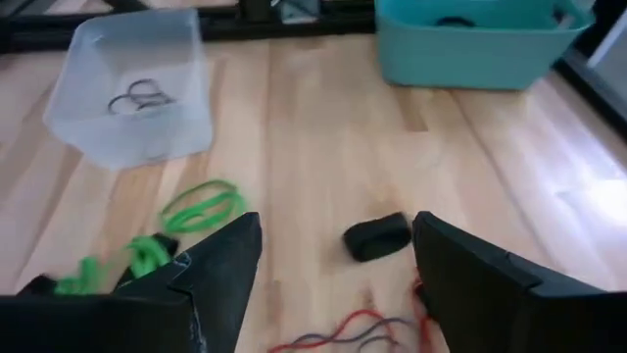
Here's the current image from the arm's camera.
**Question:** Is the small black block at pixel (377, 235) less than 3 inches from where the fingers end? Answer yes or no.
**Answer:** No.

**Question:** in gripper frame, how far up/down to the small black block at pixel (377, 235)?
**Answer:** Down: 2.7 inches.

